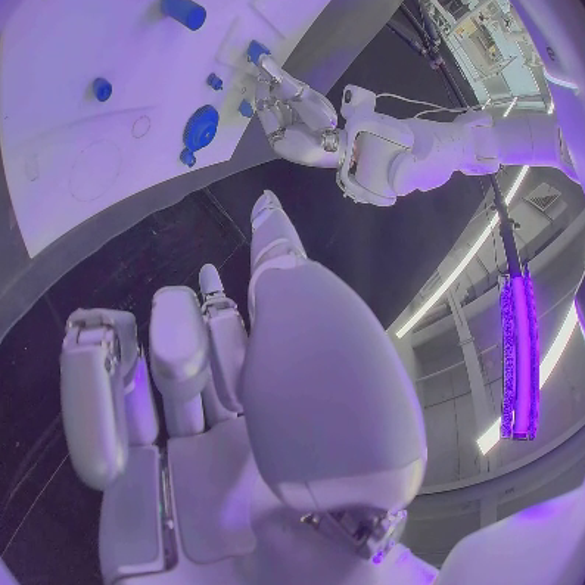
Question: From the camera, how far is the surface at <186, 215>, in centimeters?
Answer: The depth is 67.8cm.

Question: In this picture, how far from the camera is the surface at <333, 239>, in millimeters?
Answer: 1085mm, roughly.

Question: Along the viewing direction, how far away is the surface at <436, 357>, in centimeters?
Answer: I'd say 244.1cm.

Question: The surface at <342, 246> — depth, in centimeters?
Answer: 110.0cm from the camera.

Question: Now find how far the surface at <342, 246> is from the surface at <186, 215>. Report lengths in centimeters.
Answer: It's about 81.0cm.

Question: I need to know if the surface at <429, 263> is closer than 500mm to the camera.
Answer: no

